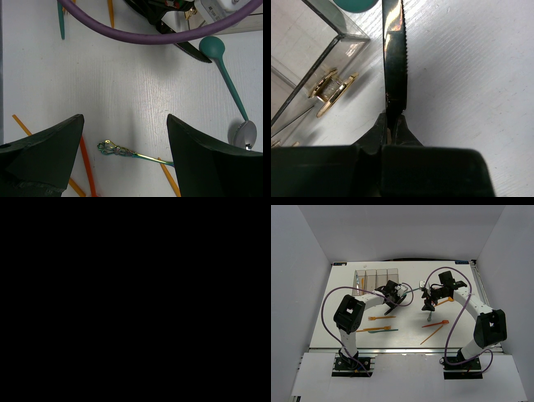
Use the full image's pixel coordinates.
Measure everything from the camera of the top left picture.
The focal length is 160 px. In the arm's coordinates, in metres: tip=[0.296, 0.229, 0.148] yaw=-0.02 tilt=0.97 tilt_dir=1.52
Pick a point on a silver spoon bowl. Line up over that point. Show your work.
Silver spoon bowl: pixel (242, 133)
Where the gripper would land: (124, 116)
Offset right in the picture ≈ 0.197 m
Offset up in the picture ≈ -0.027 m
Picture right, in the arm's axes = (cos(yaw), sin(yaw)) = (cos(-0.02), sin(-0.02)) = (1.000, -0.020)
Picture up, in the arm's axes = (-sin(yaw), cos(yaw)) = (0.020, 1.000)
Move = offset right × picture right + offset up × picture up = 0.197 × (1.000, -0.020) + (-0.027) × (0.020, 1.000) = (0.196, -0.031) m
New position = tip + move = (0.296, 0.229) + (0.196, -0.031) = (0.492, 0.198) m
Length of the move = √(0.196² + (-0.031)²) = 0.198 m
Lined up before the move (within 0.02 m)? 0.198 ≥ 0.02, so no
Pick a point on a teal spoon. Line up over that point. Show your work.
Teal spoon: pixel (222, 69)
Where the gripper would land: (124, 116)
Offset right in the picture ≈ 0.176 m
Offset up in the picture ≈ 0.087 m
Picture right, in the arm's axes = (cos(yaw), sin(yaw)) = (cos(-0.02), sin(-0.02)) = (1.000, -0.020)
Picture up, in the arm's axes = (-sin(yaw), cos(yaw)) = (0.020, 1.000)
Move = offset right × picture right + offset up × picture up = 0.176 × (1.000, -0.020) + 0.087 × (0.020, 1.000) = (0.178, 0.083) m
New position = tip + move = (0.296, 0.229) + (0.178, 0.083) = (0.474, 0.312) m
Length of the move = √(0.178² + 0.083²) = 0.196 m
Lined up before the move (within 0.02 m)? 0.196 ≥ 0.02, so no
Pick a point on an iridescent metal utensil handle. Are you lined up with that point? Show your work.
Iridescent metal utensil handle: pixel (123, 151)
Where the gripper would land: (124, 116)
Offset right in the picture ≈ -0.001 m
Offset up in the picture ≈ -0.061 m
Picture right, in the arm's axes = (cos(yaw), sin(yaw)) = (cos(-0.02), sin(-0.02)) = (1.000, -0.020)
Picture up, in the arm's axes = (-sin(yaw), cos(yaw)) = (0.020, 1.000)
Move = offset right × picture right + offset up × picture up = -0.001 × (1.000, -0.020) + (-0.061) × (0.020, 1.000) = (-0.002, -0.061) m
New position = tip + move = (0.296, 0.229) + (-0.002, -0.061) = (0.294, 0.168) m
Length of the move = √((-0.002)² + (-0.061)²) = 0.061 m
Lined up (within 0.02 m)? 0.061 ≥ 0.02, so no
